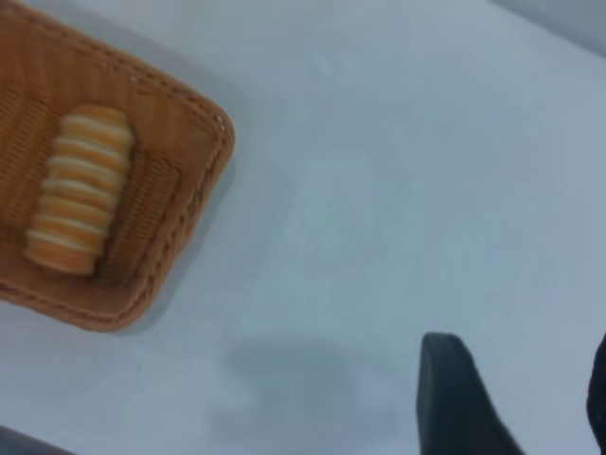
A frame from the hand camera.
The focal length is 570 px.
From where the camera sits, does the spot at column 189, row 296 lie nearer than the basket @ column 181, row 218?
No.
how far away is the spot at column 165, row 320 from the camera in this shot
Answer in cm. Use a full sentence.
The camera sees the spot at column 165, row 320 at a depth of 52.2 cm.
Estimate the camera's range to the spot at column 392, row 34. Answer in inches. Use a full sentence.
The distance between the lens and the spot at column 392, row 34 is 24.0 in.
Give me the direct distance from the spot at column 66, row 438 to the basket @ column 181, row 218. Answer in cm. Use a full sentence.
The straight-line distance between the spot at column 66, row 438 and the basket @ column 181, row 218 is 21.6 cm.
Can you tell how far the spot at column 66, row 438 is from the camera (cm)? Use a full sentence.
The spot at column 66, row 438 has a depth from the camera of 49.2 cm.
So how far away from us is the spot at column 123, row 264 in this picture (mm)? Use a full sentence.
The estimated depth of the spot at column 123, row 264 from the camera is 514 mm.
